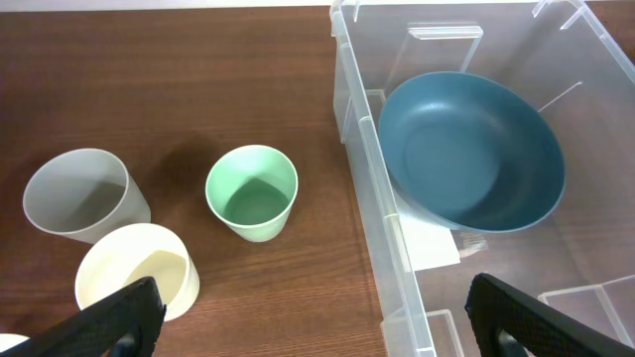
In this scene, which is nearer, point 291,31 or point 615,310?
point 615,310

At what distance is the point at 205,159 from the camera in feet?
1.233

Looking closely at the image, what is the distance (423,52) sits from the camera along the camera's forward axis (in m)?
0.379

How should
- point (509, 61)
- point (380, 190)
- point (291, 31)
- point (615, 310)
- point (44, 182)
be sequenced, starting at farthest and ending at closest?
1. point (291, 31)
2. point (509, 61)
3. point (615, 310)
4. point (44, 182)
5. point (380, 190)

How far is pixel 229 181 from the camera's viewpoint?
30.9 cm

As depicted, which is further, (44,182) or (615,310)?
(615,310)

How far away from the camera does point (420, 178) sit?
38.3 centimetres

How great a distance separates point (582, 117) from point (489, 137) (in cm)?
9.4

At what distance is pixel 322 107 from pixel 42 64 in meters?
0.373

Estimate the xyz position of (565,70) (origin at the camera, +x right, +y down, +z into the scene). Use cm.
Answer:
(27.5, -12.1, 35.5)

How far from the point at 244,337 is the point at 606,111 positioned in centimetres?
41.6

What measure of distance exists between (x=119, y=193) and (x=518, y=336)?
35.8 centimetres

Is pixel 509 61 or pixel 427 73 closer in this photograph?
pixel 427 73

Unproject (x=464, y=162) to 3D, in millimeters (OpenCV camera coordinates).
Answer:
(182, -21, 398)

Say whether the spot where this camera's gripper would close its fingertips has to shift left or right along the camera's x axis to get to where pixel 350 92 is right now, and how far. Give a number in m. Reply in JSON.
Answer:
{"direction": "right", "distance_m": 0.028}

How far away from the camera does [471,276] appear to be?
33.8 centimetres

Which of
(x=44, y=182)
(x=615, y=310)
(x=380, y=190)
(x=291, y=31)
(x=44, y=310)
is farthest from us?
(x=291, y=31)

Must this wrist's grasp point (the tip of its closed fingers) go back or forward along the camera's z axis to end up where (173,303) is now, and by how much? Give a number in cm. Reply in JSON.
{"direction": "forward", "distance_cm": 13.3}

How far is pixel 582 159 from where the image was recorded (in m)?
0.351

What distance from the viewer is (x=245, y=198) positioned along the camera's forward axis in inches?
13.51

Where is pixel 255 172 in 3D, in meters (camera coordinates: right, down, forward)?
(-0.062, -0.007, 0.320)

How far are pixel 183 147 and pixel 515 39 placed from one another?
419mm

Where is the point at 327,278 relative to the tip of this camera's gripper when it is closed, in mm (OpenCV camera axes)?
(11, 66, 231)

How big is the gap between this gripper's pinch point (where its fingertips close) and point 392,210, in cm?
13.0

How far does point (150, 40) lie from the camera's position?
455 mm

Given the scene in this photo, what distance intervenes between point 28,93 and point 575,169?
2.168 ft

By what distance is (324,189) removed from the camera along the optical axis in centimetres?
37.0
